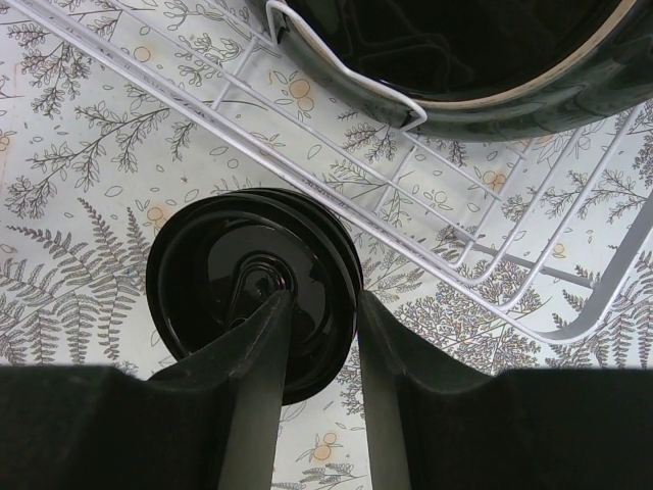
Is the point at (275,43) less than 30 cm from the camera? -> yes
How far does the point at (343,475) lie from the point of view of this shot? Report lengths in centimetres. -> 27.2 cm.
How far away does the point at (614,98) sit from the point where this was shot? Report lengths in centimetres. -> Roughly 15.5 cm.
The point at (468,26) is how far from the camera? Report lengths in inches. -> 5.8 in from the camera.
